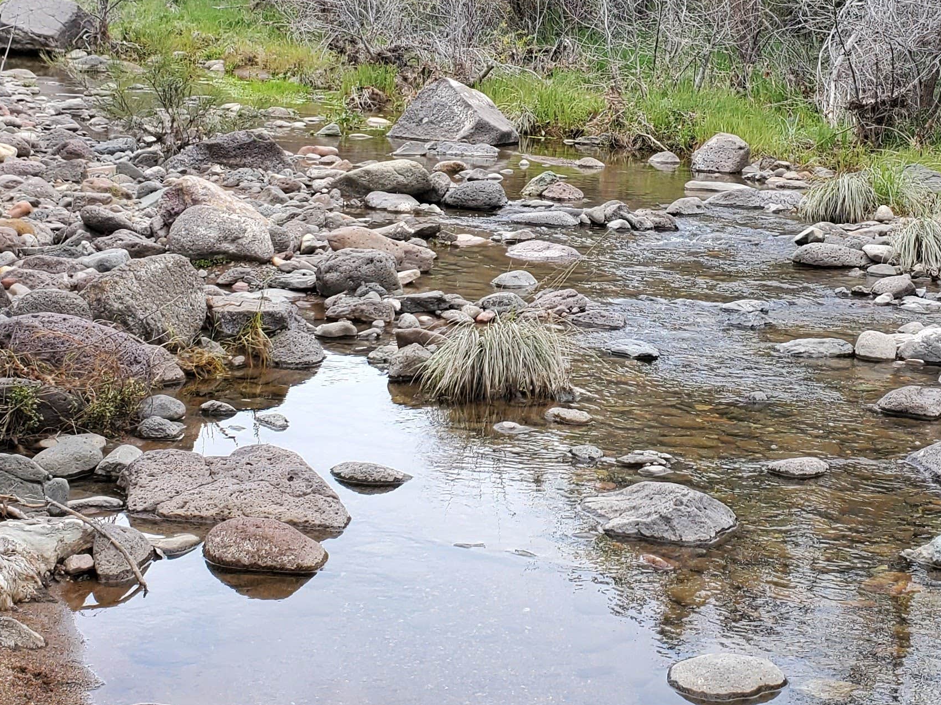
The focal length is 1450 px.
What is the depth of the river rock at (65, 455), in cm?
554.7
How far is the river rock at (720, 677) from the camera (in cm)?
404.7
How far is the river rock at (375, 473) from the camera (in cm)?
569.5
